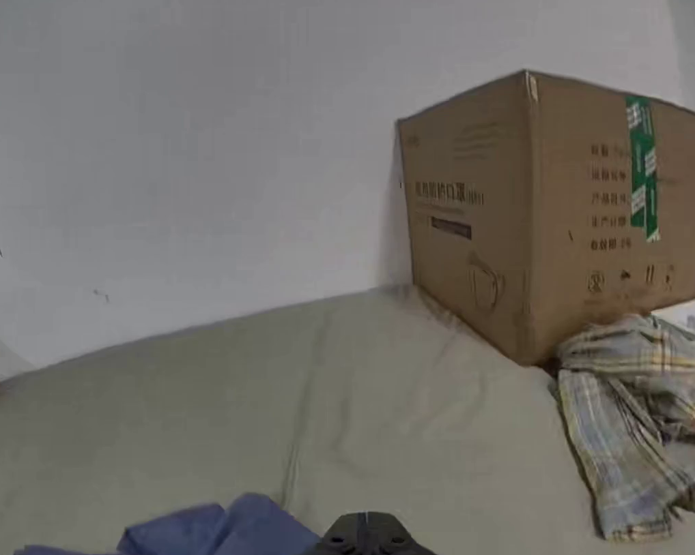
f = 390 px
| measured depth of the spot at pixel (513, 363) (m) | 0.638 |
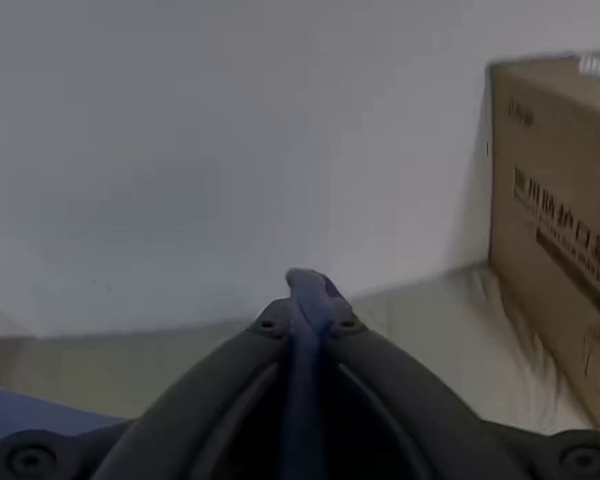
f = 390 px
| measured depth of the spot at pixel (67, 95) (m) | 0.620 |
